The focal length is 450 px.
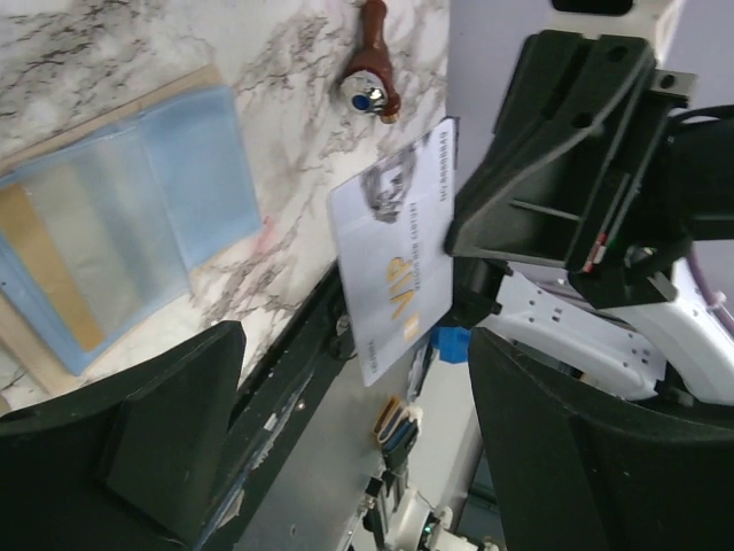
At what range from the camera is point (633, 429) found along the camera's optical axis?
0.220 feet

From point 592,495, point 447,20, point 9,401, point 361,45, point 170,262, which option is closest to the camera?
point 592,495

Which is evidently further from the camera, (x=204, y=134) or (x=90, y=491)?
(x=204, y=134)

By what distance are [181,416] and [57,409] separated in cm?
2.8

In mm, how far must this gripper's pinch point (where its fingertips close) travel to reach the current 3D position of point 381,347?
21

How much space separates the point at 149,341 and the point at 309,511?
0.413 m

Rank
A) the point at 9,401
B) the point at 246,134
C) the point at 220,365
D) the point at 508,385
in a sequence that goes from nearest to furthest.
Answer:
the point at 508,385 → the point at 220,365 → the point at 9,401 → the point at 246,134

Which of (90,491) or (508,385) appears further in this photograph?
(508,385)

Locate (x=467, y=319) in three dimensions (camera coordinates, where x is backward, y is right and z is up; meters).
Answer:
(-0.469, 0.101, -0.040)

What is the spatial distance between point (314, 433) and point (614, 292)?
36.0 cm

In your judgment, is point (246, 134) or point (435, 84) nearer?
point (246, 134)

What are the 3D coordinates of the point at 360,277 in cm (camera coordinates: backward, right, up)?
(-14.0, -0.3, 0.1)

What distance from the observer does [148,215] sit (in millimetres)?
230

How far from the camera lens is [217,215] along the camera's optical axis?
0.275 metres

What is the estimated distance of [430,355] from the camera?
103.1 centimetres

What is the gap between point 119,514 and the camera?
3.03 inches

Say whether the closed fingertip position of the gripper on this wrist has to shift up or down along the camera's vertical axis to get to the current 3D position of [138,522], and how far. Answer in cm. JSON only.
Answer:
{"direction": "down", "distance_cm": 2.6}

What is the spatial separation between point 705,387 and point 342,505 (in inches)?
20.98

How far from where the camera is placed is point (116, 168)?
209 millimetres

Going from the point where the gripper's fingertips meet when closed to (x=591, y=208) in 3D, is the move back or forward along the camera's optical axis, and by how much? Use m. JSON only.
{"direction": "forward", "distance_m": 0.056}

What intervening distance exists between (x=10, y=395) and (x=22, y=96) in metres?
0.125

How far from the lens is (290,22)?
0.296 m

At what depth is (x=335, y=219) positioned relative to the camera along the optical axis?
0.122 metres

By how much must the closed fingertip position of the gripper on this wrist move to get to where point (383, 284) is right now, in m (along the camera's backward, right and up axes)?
(-0.001, 0.011, 0.018)

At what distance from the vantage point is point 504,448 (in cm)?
10.5

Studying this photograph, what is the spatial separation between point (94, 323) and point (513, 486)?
20.2cm

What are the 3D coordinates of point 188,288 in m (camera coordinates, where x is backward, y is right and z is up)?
(-0.272, -0.110, -0.005)
